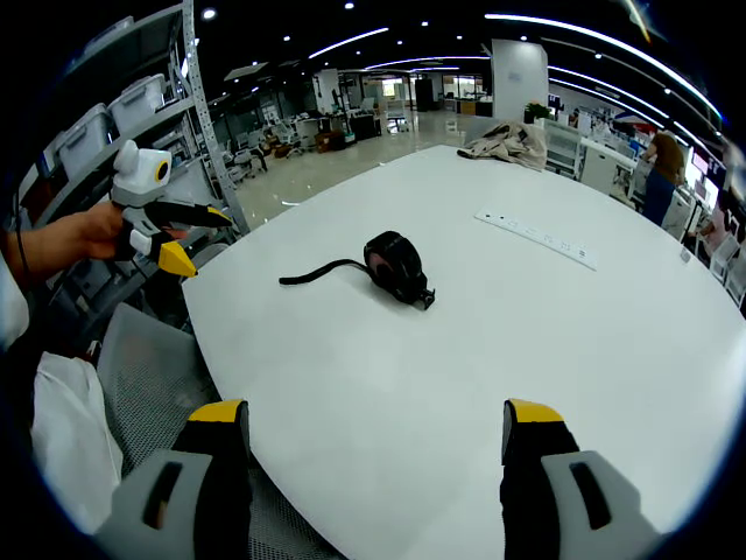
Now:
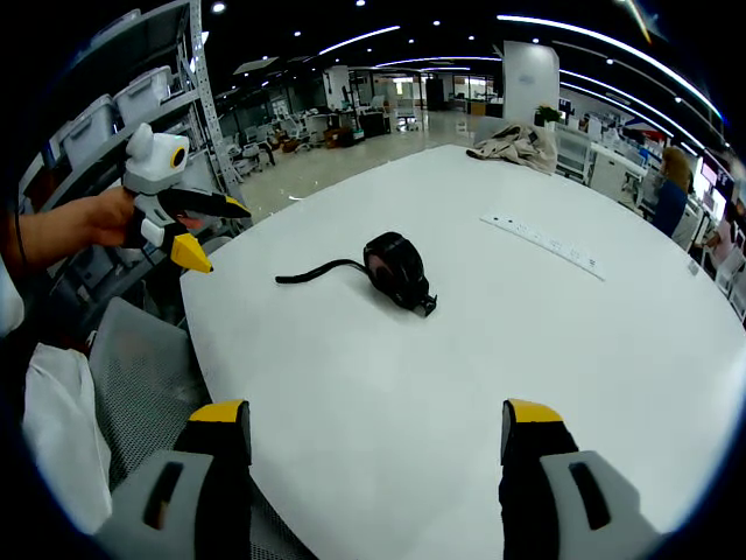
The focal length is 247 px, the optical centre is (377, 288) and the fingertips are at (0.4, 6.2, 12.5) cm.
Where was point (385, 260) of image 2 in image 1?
[385, 258]
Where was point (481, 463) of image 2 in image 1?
[482, 462]
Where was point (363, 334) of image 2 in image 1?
[363, 332]
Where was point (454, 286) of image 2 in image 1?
[452, 283]
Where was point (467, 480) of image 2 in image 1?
[468, 479]
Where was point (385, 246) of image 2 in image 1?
[385, 245]
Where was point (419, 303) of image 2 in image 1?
[418, 298]
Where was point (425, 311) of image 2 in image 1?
[425, 305]
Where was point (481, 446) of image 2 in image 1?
[483, 444]
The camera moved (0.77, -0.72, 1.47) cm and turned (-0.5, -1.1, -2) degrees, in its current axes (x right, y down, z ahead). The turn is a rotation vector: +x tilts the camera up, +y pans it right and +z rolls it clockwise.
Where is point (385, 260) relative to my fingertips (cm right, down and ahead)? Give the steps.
In image 1: (385, 258)
Lens distortion: small
Without the rotation = (385, 258) rotated by (0.5, 1.1, 2) degrees = (391, 256)
Disparity in x = 391 - 385 = 6 px, too small to triangulate
Depth: about 30.0 cm
Right of the camera = (x - centre x) * depth / focal length = (385 - 377) * 30.0 / 247 = 1.0 cm
Down from the camera = (y - centre y) * depth / focal length = (260 - 288) * 30.0 / 247 = -3.4 cm
From the fingertips = (right, down, depth) - fingertips = (1.0, -3.4, 30.0) - (0.4, 6.2, 12.5) = (0.6, -9.6, 17.5) cm
Would closing now pinch that exact spot? no
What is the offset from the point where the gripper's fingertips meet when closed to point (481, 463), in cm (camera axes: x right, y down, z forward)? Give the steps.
In image 1: (482, 462)
Lens distortion: too large to triangulate
Depth: about 18.3 cm
Right of the camera: about 10.3 cm
Down from the camera: about 17.3 cm
From the fingertips = (right, down, depth) - fingertips = (10.3, 17.3, 18.3) - (0.4, 6.2, 12.5) = (9.9, 11.1, 5.8) cm
Would closing now pinch that exact spot? no
